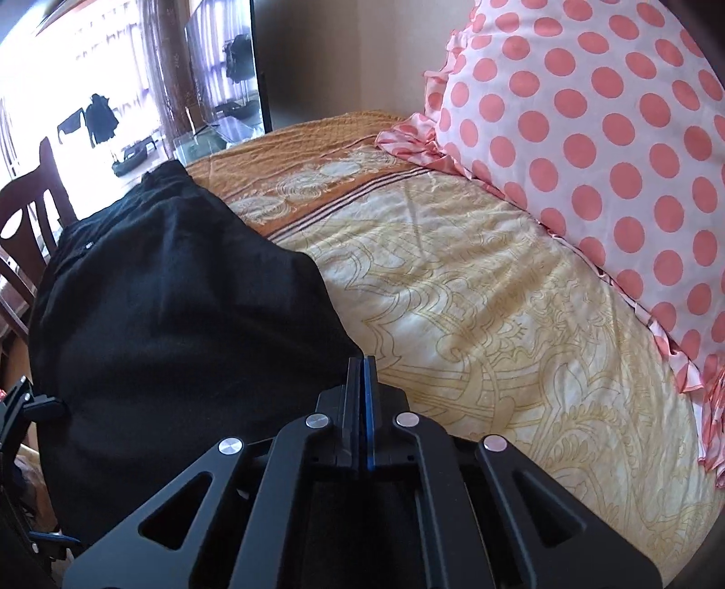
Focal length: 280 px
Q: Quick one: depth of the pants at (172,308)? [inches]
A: 5.3 in.
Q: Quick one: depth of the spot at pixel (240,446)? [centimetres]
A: 6.3 cm.
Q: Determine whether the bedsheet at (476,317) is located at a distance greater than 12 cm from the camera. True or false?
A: True.
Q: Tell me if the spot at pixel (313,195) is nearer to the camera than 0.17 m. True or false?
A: False.
